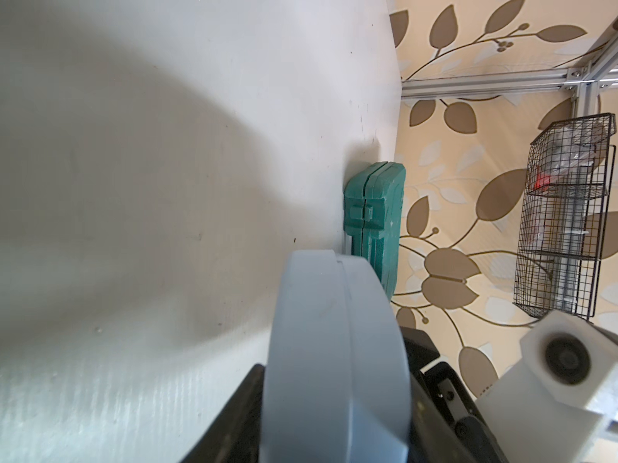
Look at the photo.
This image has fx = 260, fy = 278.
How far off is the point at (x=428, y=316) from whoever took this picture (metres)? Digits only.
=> 0.673
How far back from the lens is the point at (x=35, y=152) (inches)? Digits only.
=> 3.2
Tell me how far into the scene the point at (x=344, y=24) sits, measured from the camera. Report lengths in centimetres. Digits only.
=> 27.1
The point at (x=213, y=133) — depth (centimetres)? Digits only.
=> 13.6
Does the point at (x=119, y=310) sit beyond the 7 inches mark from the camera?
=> no
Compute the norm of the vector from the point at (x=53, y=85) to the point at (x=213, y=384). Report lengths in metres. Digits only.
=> 0.151
